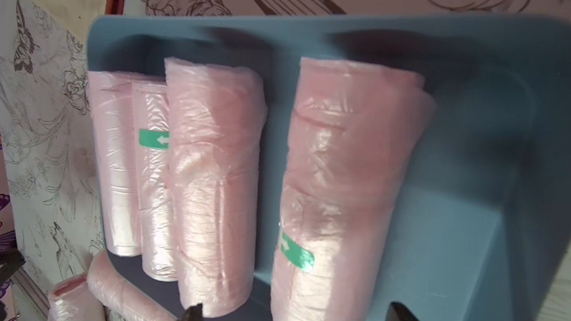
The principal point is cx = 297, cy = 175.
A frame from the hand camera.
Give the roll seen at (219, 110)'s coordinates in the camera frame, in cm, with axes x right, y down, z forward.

(-3.7, -2.8, 12.9)

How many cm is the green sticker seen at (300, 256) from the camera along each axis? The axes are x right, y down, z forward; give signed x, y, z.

(0.2, 3.5, 11.6)

